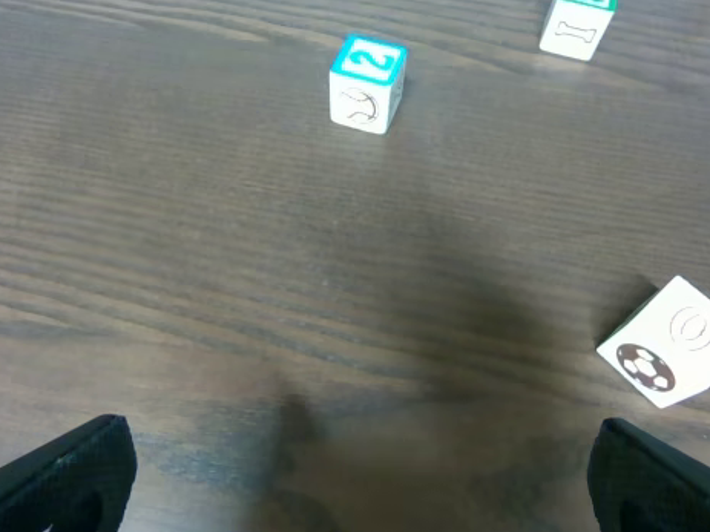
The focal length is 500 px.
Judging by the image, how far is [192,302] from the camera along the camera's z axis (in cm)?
20.1

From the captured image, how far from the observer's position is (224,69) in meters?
0.267

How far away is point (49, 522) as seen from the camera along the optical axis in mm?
72

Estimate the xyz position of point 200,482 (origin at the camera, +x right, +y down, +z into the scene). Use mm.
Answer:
(-53, 73, 168)

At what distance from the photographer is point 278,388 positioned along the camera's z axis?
184 mm

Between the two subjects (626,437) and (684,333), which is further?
(684,333)

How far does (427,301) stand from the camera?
203mm

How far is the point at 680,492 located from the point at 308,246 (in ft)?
0.539

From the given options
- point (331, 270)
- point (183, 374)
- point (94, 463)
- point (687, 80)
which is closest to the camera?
point (94, 463)

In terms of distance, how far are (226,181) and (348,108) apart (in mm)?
67

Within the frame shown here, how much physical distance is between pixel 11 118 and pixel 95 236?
0.298ft

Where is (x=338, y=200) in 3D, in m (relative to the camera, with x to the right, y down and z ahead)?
(-0.008, -0.030, 0.226)

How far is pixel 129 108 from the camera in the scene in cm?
25.2

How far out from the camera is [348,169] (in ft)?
0.771

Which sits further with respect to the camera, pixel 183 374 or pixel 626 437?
pixel 183 374

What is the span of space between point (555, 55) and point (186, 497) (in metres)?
0.283

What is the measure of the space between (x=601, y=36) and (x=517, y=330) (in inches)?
6.89

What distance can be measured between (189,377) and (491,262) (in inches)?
5.12

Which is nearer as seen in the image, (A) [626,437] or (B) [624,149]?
(A) [626,437]

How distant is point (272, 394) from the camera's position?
18.3cm

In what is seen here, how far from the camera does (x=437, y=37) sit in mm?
284

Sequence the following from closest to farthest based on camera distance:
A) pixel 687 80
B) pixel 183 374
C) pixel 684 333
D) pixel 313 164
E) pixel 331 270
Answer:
1. pixel 684 333
2. pixel 183 374
3. pixel 331 270
4. pixel 313 164
5. pixel 687 80

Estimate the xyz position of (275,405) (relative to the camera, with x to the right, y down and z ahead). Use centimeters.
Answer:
(-2.9, 5.1, 18.1)
